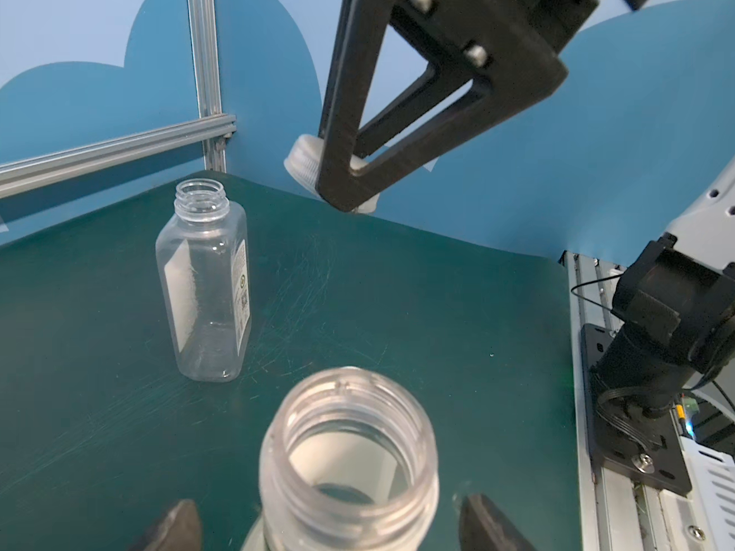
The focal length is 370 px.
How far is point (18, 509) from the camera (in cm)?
24.3
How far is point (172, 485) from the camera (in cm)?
26.4
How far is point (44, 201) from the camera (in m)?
0.52
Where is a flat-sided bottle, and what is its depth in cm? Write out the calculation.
Position in the image: (208, 287)
Edge pixels: (198, 178), (206, 381)
Apparent size = √((206 - 198)² + (381 - 178)²) = 203 px
True size ≈ 16.2 cm
Depth = focal length · true size / apparent size = 370 · 16.2 / 203 = 29.5 cm
